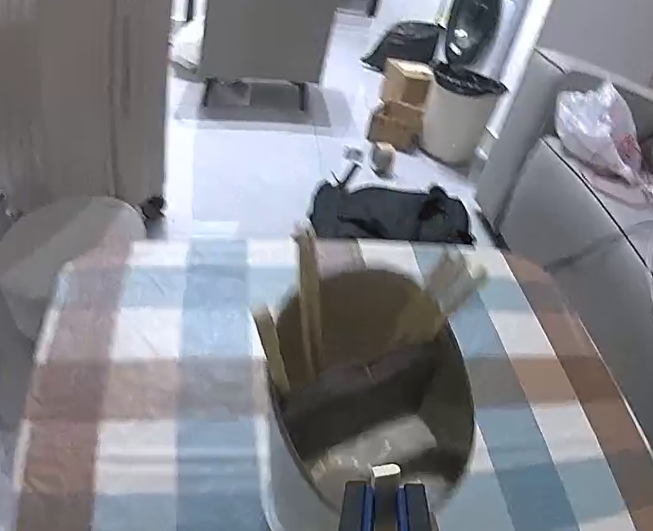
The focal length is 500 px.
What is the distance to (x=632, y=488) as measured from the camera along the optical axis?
0.373 m

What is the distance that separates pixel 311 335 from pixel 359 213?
90.7cm

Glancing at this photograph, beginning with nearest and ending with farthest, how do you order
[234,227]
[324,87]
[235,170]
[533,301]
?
[533,301] → [234,227] → [235,170] → [324,87]

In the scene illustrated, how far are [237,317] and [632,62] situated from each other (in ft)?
5.801

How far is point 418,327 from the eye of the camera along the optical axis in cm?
27.0

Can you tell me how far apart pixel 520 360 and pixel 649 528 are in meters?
0.215

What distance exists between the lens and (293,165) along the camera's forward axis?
4.736 feet

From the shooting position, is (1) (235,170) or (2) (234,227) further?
(1) (235,170)

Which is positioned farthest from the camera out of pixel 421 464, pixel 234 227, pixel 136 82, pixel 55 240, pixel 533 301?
pixel 234 227

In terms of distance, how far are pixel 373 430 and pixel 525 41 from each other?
5.447ft

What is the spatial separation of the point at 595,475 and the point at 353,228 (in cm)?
77.3

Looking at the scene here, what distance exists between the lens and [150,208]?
1118 millimetres

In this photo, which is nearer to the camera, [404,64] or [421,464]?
[421,464]

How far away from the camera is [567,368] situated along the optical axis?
484mm

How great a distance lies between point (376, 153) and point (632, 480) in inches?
48.02

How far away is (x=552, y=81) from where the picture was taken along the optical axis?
1.006 m

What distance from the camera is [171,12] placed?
854 millimetres

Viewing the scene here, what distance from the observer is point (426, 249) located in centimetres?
59.9

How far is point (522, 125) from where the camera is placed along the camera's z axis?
3.699ft

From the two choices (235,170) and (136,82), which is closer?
(136,82)

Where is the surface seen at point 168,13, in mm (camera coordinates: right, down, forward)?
(-304, -494, 847)

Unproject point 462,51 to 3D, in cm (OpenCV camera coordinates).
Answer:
(51.4, -89.4, 187.7)

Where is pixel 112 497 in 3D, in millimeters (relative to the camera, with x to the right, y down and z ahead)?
(-159, 156, 310)
